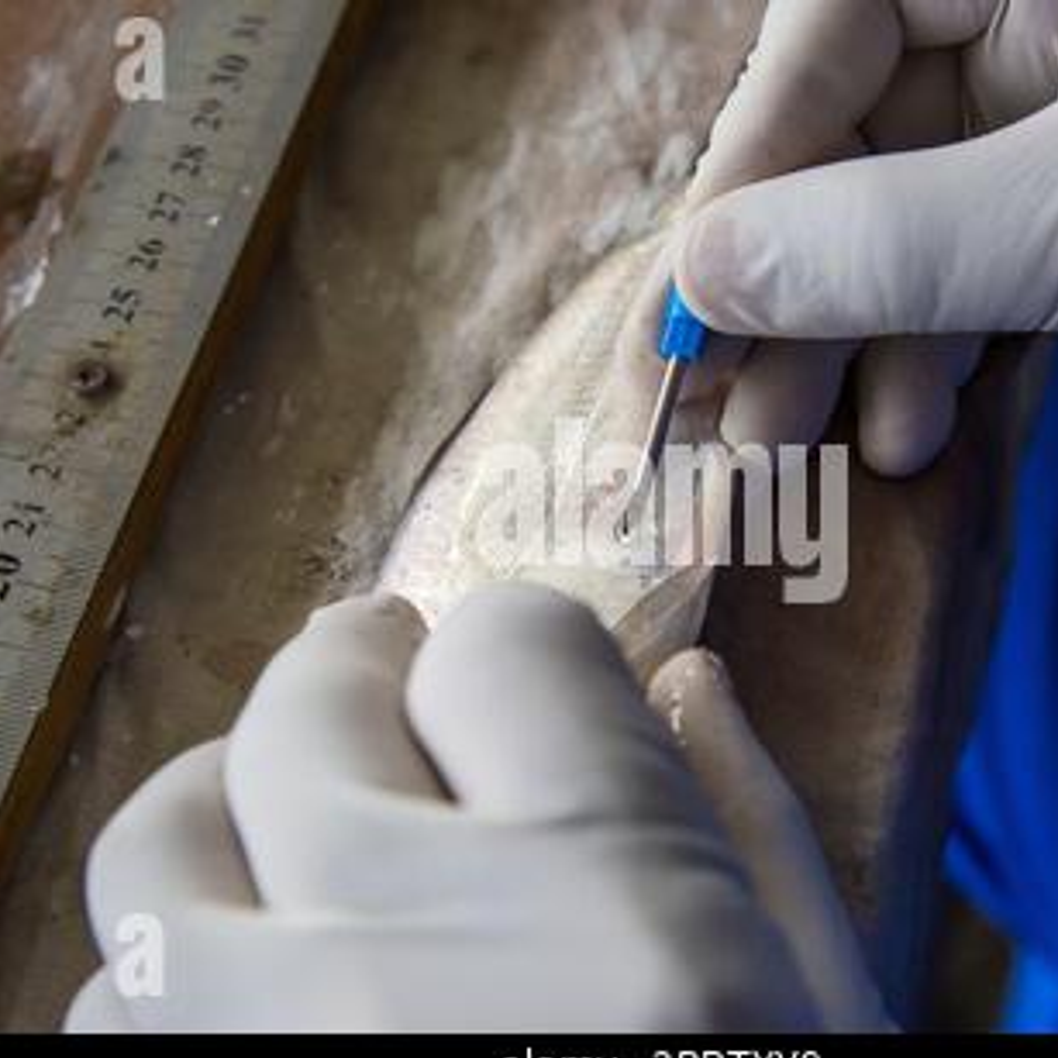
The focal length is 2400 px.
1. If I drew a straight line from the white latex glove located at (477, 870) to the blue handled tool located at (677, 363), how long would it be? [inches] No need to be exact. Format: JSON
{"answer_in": 4}
